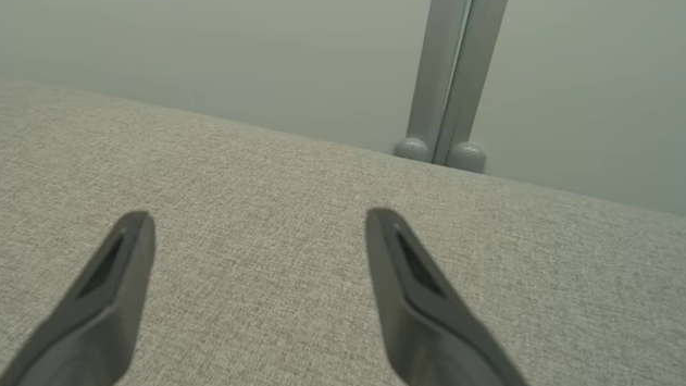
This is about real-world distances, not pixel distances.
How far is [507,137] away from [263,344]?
1.551 feet

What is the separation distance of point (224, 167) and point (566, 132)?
1.365ft

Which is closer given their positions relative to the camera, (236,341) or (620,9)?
(236,341)

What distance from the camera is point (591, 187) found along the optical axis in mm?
610

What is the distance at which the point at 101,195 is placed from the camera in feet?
0.815

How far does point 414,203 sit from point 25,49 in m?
0.624

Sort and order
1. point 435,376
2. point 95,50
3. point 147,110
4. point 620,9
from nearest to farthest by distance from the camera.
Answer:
point 435,376 < point 147,110 < point 620,9 < point 95,50

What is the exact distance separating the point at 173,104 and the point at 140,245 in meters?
0.596

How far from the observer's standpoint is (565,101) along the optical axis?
570 mm

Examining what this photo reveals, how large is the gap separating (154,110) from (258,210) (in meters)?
0.152

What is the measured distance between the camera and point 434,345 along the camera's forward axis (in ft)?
0.275

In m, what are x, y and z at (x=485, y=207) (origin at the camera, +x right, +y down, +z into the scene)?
(0.071, 0.007, 0.290)

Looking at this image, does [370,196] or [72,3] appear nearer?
[370,196]

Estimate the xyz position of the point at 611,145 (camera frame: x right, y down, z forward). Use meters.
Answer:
(0.260, -0.048, 0.583)

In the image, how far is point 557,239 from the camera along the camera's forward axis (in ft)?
0.893

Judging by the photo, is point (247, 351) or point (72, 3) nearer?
point (247, 351)

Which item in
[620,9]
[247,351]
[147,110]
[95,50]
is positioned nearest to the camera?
[247,351]

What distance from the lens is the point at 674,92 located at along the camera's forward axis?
547 mm

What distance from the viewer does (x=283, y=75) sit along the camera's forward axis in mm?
607

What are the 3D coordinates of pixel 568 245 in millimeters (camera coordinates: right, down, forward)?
(102, 24, 270)

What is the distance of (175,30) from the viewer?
1.977 feet

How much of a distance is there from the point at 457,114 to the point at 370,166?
31.4 centimetres

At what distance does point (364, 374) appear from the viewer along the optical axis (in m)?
0.184
